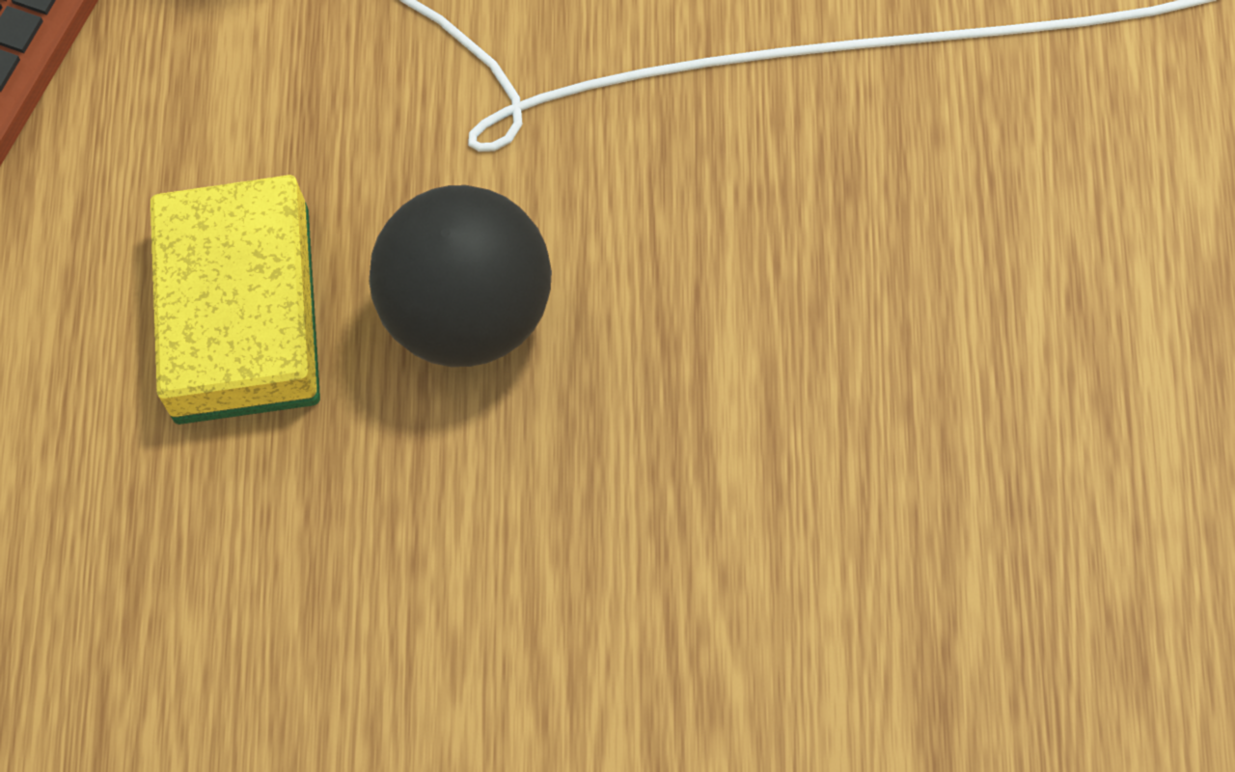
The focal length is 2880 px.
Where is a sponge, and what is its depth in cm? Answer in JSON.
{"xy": [233, 300], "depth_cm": 106.8}
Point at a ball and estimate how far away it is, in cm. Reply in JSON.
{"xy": [460, 276], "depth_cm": 102.0}
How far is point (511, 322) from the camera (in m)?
1.03
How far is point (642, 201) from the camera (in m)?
1.10
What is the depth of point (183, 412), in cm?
106.8
